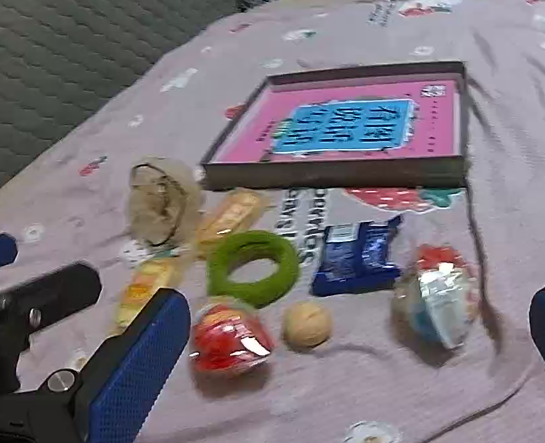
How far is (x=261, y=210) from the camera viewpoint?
16.51 inches

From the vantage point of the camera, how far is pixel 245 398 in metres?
0.26

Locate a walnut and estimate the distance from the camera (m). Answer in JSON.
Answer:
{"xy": [308, 325], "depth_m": 0.270}

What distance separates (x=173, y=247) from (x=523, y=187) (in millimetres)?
345

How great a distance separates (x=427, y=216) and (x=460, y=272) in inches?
4.89

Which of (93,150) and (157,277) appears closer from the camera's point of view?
(157,277)

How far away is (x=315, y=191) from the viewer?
0.43 metres

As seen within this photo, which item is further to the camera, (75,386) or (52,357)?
(52,357)

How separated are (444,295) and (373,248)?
0.275ft

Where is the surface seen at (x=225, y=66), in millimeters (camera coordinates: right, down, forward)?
(-103, -305, 782)

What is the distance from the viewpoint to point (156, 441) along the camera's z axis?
0.25 meters

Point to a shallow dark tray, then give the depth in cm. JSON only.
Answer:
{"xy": [333, 178], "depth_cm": 42.0}

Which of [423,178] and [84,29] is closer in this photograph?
[423,178]

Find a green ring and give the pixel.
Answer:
(253, 266)

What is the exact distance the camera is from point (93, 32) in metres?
0.87

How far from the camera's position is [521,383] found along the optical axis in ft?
0.67

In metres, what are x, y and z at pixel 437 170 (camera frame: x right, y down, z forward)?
(0.158, -0.047, 0.368)

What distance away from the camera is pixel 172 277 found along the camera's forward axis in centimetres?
36.5

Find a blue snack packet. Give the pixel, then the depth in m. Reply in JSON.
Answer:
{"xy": [357, 256], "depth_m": 0.302}

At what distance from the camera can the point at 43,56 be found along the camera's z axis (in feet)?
2.49

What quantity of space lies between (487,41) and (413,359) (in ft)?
1.80
